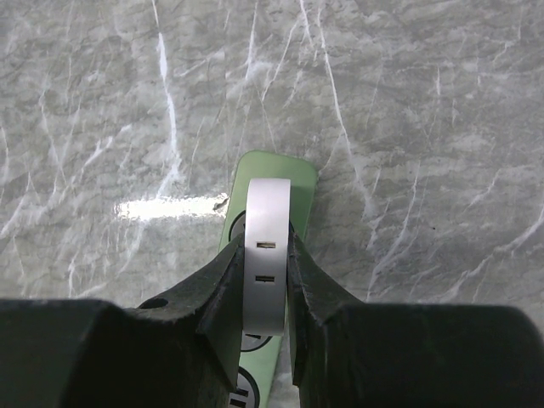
### Is the spot at pixel column 93, row 36 less than 4.9 inches out from the lens?
a. Yes
b. No
b.

### what is distance of the spot at pixel column 125, row 207 to the camera
a. 8.3 inches
b. 15.5 inches
c. 2.3 inches
d. 4.4 inches
a.

### dist the spot at pixel column 513, row 219 to the spot at pixel column 94, row 148?
a. 2.7 inches
b. 10.2 inches
c. 5.2 inches
d. 1.4 inches
b.

